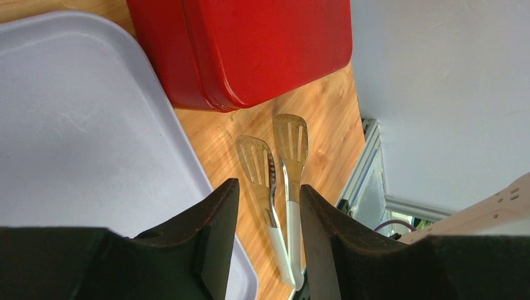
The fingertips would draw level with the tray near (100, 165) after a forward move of 0.017 m.
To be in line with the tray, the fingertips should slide 0.105 m to the left.
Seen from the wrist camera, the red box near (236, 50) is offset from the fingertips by 0.020 m to the left.
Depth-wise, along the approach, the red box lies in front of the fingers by 0.064 m.
